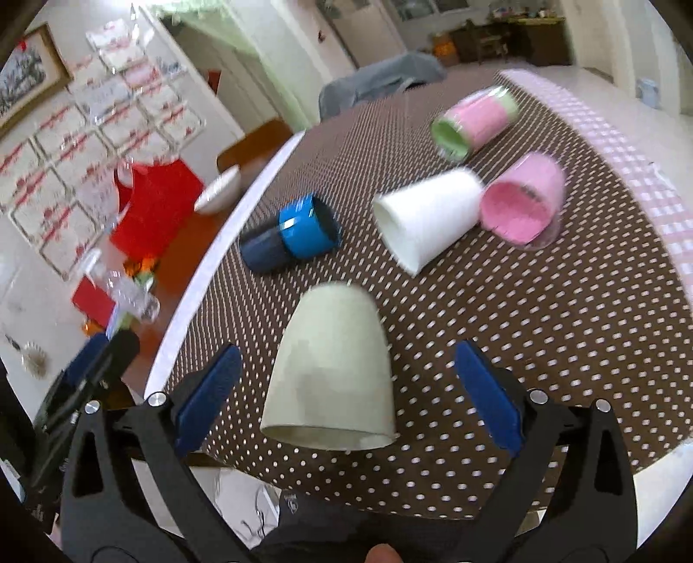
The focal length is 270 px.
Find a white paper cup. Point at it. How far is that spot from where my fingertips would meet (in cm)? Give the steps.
Where the fingertips would meet: pixel (349, 341), depth ≈ 12.9 cm
White paper cup: pixel (419, 219), depth ≈ 19.2 cm
Ahead = object depth - fingertip depth = 19.2 - 12.9 = 6.3 cm
Right of the fingertips ≈ 5.3 cm
Down from the fingertips ≈ -7.2 cm
Straight-line distance = √(ahead² + right² + down²) = √(6.3² + 5.3² + (-7.2)²) = 10.9 cm
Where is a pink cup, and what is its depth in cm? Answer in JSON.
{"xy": [523, 202], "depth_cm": 18.1}
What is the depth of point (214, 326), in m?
0.33
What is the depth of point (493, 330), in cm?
16.5
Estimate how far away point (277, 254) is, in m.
0.29
